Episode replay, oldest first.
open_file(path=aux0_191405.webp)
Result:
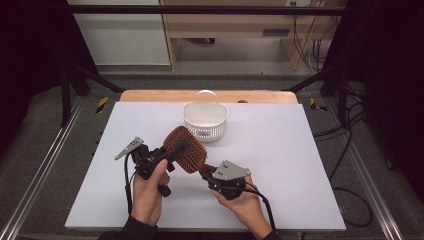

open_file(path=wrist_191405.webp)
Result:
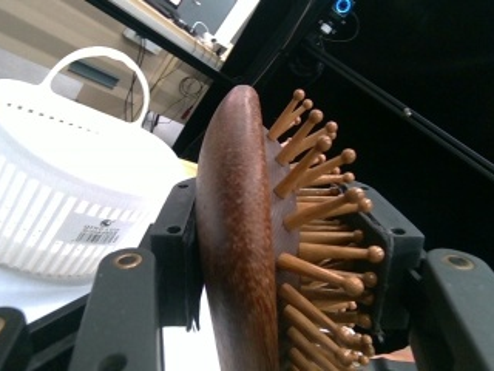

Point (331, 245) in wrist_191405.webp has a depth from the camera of 90 millimetres.
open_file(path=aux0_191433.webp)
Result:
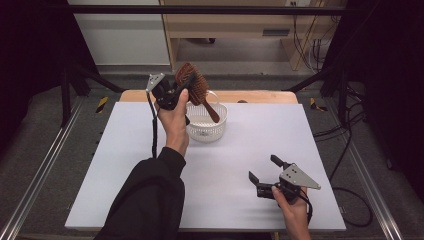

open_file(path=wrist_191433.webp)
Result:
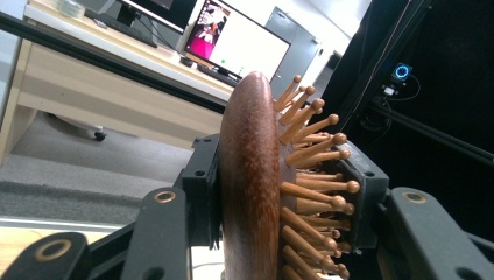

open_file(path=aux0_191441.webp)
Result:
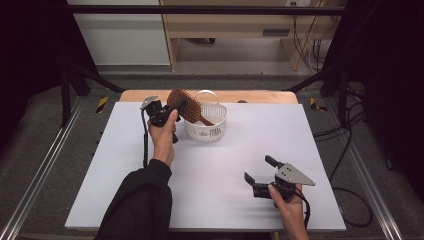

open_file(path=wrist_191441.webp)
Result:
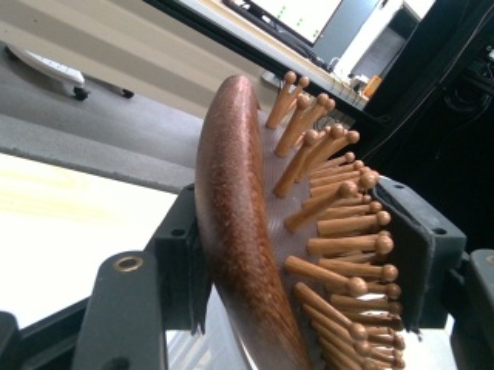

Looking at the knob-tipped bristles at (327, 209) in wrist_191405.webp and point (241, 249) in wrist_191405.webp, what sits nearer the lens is point (241, 249) in wrist_191405.webp.
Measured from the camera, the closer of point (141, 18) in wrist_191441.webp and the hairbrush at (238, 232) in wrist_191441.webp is the hairbrush at (238, 232) in wrist_191441.webp.
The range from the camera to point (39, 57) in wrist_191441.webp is 1512 millimetres.
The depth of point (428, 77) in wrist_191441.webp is 1204 millimetres.
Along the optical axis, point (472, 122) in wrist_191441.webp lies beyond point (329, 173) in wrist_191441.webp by 1134 millimetres.
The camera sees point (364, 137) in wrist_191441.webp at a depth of 1339 millimetres.
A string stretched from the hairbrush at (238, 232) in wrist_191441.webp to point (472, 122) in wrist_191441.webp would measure 1478 millimetres.
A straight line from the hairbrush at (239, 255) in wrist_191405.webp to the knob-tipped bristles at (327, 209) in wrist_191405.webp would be 32 millimetres long.
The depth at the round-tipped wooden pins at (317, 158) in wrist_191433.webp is 92 millimetres.
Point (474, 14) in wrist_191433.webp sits 1067 millimetres from the camera.
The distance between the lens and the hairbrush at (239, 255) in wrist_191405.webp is 68 millimetres.
